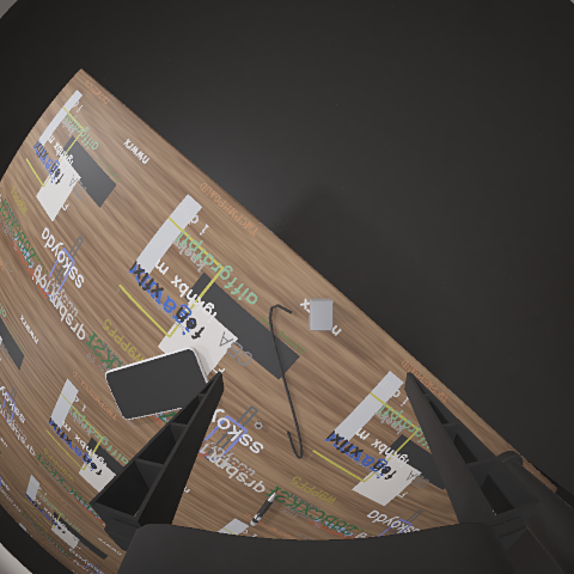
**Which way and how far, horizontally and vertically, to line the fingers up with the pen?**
8.1 cm left; 32.2 cm down

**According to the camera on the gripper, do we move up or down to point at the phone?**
down

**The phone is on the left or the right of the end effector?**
left

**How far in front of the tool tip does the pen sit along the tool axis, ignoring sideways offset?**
11.8 cm

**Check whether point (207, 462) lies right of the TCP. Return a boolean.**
false

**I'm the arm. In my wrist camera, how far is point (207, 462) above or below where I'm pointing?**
24.0 cm down

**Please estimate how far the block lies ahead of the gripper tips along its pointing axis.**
16.6 cm

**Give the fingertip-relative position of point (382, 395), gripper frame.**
8.8 cm right; 14.1 cm down; 18.1 cm forward

